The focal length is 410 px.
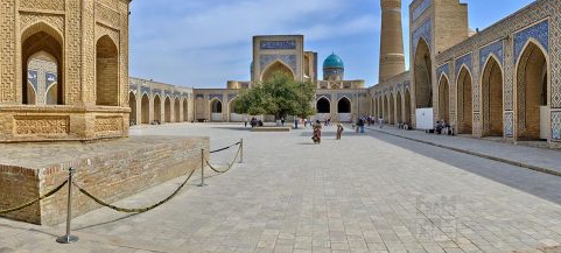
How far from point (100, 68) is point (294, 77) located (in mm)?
31576

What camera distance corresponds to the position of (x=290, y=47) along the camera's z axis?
40.4 metres

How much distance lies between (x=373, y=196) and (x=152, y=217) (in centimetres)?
320

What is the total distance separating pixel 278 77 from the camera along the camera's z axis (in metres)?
29.1

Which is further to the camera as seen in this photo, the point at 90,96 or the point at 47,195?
the point at 90,96

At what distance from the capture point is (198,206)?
5411 mm

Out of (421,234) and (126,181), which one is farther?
(126,181)

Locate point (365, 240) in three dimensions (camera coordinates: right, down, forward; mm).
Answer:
(820, 1111, 4094)

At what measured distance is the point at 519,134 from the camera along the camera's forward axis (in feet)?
49.9

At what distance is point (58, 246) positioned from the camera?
3704 mm

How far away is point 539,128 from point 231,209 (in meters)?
14.2

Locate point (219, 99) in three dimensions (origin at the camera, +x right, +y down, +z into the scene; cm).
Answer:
(-721, -318, 4768)

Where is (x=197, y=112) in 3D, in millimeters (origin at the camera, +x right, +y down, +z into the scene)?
(-9950, -1684, 48164)

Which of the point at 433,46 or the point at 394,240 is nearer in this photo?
the point at 394,240

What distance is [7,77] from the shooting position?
7333 millimetres

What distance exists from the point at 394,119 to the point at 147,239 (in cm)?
3212

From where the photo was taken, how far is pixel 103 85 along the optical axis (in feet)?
30.6

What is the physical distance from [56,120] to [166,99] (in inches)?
1373

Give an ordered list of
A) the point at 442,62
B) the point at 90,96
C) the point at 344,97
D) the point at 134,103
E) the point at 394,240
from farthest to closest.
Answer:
the point at 344,97
the point at 134,103
the point at 442,62
the point at 90,96
the point at 394,240

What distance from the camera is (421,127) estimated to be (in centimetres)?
2563

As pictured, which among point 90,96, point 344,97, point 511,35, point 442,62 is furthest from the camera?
point 344,97

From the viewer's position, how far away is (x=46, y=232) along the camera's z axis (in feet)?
13.4

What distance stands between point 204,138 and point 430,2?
18664 millimetres
